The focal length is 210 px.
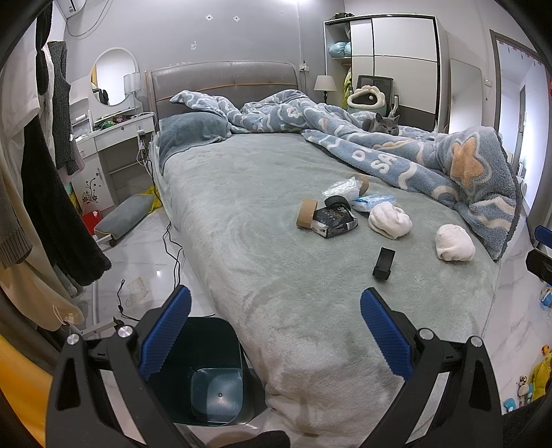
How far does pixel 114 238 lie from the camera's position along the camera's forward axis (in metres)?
1.016

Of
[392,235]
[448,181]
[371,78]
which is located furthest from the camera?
[371,78]

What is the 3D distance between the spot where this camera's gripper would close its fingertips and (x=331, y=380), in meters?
0.128

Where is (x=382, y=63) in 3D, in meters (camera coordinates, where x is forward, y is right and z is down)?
(1.557, 1.182, -1.796)

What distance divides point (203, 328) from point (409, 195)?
542mm

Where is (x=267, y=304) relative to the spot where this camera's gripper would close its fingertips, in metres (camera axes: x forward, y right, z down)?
(0.111, -0.007, 0.056)

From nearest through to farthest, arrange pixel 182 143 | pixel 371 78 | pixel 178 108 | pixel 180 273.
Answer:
pixel 180 273, pixel 182 143, pixel 178 108, pixel 371 78

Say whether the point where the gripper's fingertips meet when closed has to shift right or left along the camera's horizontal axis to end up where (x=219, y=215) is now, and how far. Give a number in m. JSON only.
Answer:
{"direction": "left", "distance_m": 0.106}

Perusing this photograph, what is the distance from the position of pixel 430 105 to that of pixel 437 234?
2.111m

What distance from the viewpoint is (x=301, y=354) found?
0.618 feet

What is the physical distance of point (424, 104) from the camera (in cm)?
143.9

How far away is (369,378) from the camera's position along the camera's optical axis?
0.145 m

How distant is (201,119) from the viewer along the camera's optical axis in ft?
3.233

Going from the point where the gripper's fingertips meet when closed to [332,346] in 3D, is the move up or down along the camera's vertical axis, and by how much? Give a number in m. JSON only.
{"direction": "down", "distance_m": 0.082}

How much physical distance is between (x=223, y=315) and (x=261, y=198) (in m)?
0.234

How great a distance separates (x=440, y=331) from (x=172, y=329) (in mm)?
248

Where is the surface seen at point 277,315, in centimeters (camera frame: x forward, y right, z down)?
(22.7, 0.4, 9.9)

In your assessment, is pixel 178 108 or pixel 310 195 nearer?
pixel 310 195

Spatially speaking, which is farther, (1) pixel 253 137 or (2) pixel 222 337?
(1) pixel 253 137

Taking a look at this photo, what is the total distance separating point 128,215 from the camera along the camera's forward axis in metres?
1.135

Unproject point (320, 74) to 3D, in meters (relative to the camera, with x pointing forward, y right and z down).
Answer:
(2.127, 0.586, -1.946)

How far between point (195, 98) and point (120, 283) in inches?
47.20

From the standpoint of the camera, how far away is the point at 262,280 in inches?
10.49

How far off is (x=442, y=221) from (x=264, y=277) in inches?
14.11

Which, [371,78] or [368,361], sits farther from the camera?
[371,78]

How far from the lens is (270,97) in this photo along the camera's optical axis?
1.625 m

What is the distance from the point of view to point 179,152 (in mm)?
878
